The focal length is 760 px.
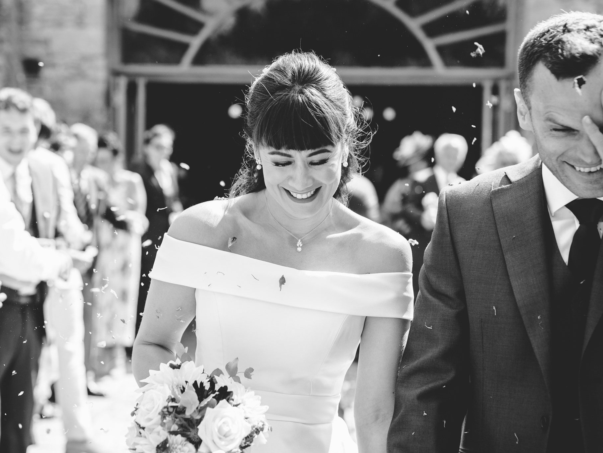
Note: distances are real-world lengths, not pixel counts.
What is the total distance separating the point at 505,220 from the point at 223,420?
1.02 metres

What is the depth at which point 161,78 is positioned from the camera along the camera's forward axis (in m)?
9.61

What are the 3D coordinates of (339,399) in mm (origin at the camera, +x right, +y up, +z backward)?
(144, -658, -2887)

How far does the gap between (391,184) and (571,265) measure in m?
8.77

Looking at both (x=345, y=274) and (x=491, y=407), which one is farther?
(x=345, y=274)

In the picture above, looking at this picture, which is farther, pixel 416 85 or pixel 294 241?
pixel 416 85

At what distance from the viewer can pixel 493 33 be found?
9114 millimetres

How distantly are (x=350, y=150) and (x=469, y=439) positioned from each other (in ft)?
3.84

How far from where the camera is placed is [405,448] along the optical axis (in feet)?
7.41

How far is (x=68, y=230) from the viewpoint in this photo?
4.87 metres

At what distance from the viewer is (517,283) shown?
220cm

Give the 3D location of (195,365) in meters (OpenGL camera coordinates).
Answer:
(-0.35, -0.46, -2.53)

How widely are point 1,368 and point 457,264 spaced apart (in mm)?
2912

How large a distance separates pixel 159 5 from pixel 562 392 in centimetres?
828

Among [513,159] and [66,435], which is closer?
[66,435]

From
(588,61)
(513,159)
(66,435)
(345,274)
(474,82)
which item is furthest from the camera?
(474,82)

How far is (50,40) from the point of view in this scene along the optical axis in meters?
9.17

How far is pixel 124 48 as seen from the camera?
944 cm

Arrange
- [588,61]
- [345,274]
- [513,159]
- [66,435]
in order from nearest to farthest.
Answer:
[588,61] < [345,274] < [66,435] < [513,159]

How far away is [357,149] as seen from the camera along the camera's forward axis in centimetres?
312

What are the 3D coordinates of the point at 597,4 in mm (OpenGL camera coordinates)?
(3353, 2511, -8596)

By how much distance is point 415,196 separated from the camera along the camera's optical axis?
633 cm

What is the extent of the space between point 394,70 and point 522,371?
752 cm
